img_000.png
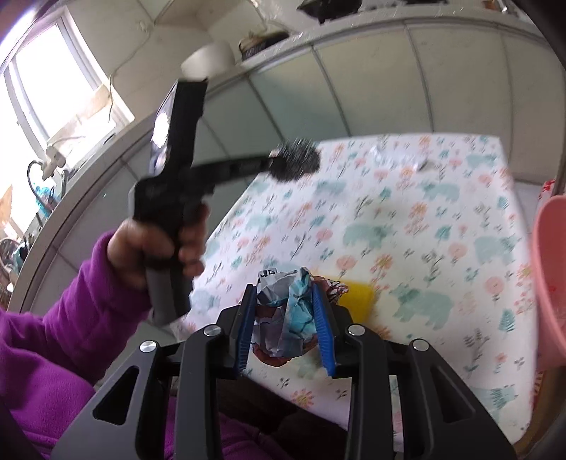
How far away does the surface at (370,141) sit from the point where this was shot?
approx. 374 mm

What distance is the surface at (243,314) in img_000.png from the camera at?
approx. 91 mm

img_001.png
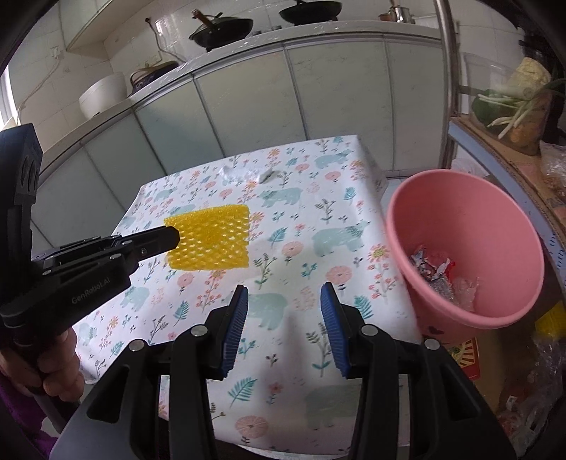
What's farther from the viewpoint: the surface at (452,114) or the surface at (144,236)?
the surface at (452,114)

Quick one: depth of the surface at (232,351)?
approx. 79 mm

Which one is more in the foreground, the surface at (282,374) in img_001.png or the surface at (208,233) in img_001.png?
the surface at (282,374) in img_001.png

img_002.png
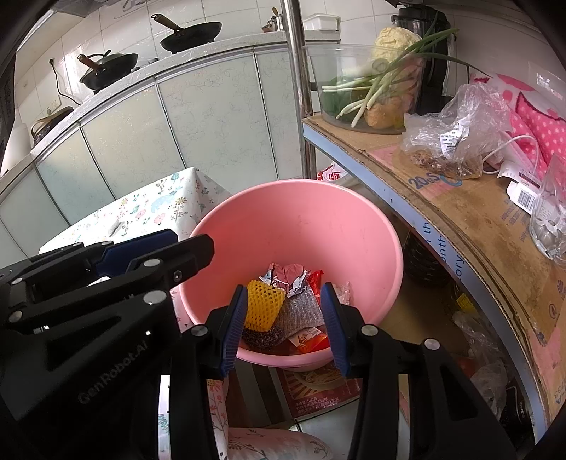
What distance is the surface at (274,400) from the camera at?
approx. 323 mm

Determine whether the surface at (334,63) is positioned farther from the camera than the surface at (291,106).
no

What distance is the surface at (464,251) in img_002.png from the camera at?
approx. 147 mm

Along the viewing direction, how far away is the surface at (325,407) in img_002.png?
approx. 267 mm

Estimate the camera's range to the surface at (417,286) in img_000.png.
approx. 183 mm

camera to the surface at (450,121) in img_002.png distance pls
approx. 159 mm

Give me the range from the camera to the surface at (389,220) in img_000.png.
approx. 253 mm

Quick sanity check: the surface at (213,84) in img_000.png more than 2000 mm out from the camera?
no

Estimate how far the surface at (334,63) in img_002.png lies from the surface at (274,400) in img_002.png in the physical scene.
approx. 607 mm

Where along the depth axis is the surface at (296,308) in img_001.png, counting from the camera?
approx. 183 mm

